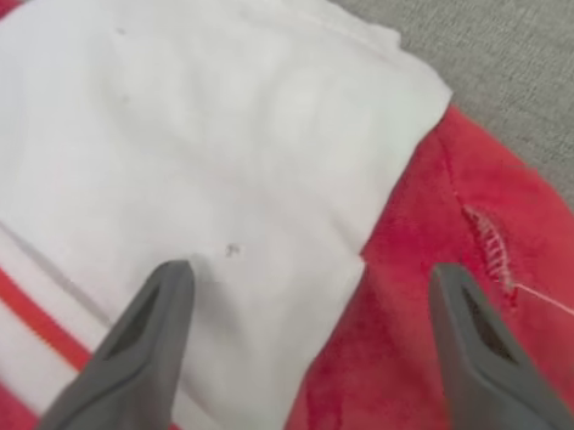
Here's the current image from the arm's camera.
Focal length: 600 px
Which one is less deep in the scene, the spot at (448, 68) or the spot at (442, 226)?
spot at (442, 226)
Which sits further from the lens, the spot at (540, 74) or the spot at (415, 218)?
spot at (540, 74)
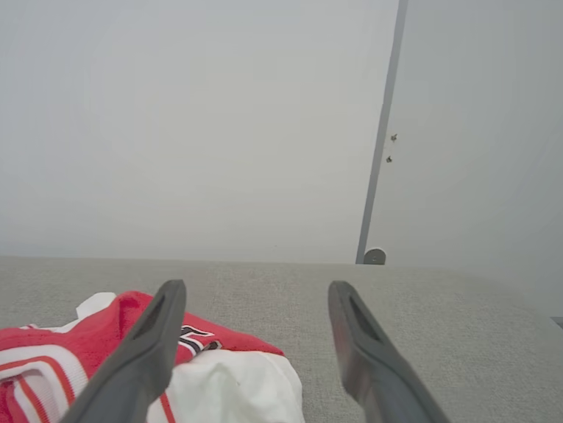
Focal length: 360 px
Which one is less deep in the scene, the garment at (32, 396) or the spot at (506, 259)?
garment at (32, 396)
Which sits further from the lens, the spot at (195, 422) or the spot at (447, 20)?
spot at (447, 20)
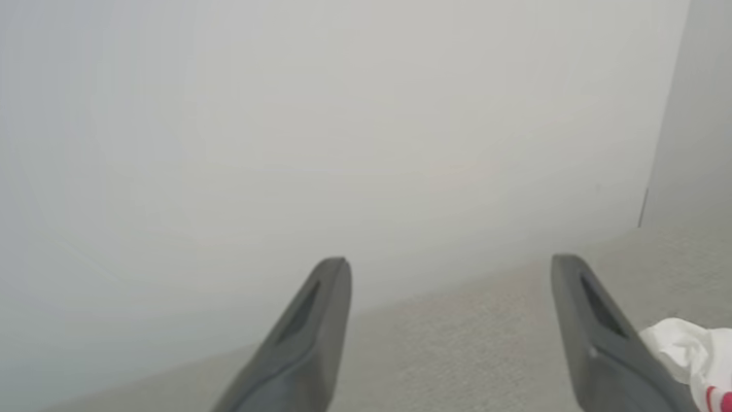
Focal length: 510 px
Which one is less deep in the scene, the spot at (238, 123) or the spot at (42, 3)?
spot at (42, 3)
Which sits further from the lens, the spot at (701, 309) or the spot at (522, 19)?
spot at (522, 19)
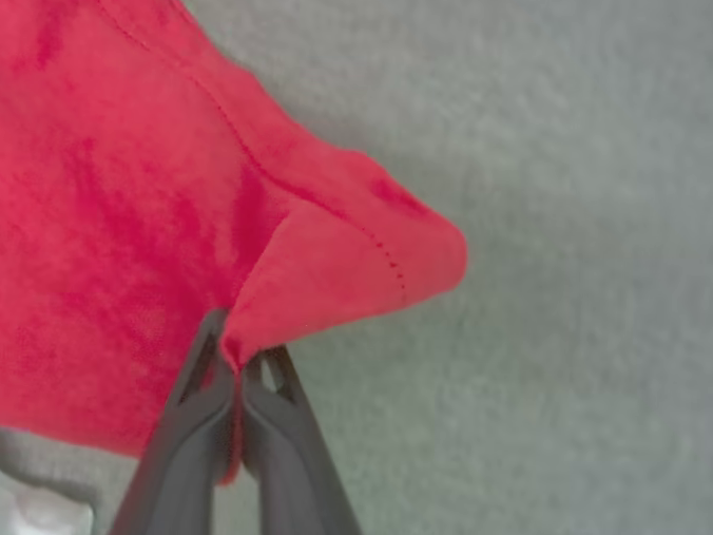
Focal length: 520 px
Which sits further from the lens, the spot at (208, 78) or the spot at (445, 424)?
spot at (445, 424)
